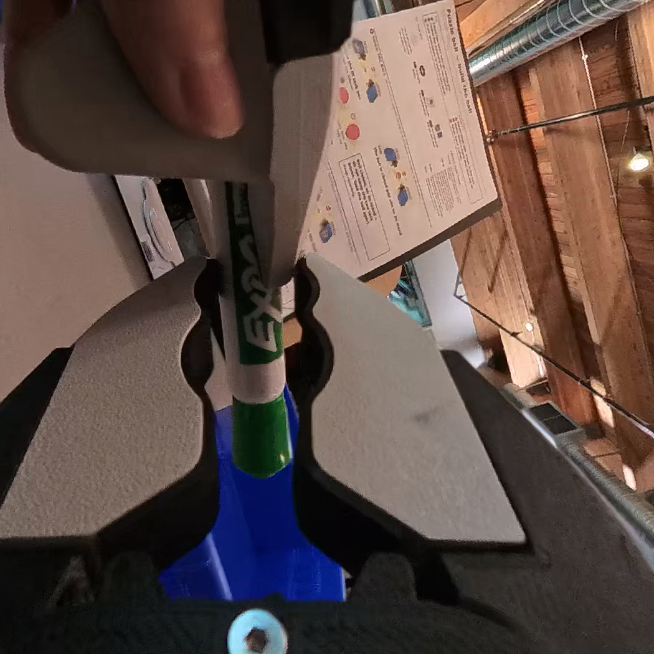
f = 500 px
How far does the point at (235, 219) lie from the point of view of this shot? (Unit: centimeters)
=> I'd say 12.0cm.
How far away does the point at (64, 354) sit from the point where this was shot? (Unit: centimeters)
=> The point at (64, 354) sits about 8.7cm away.
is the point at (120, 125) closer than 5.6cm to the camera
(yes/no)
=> No
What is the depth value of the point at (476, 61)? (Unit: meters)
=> About 4.265m.
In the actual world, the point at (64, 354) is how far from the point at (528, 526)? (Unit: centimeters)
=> ~7.8cm
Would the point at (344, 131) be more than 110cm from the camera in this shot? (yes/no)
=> No
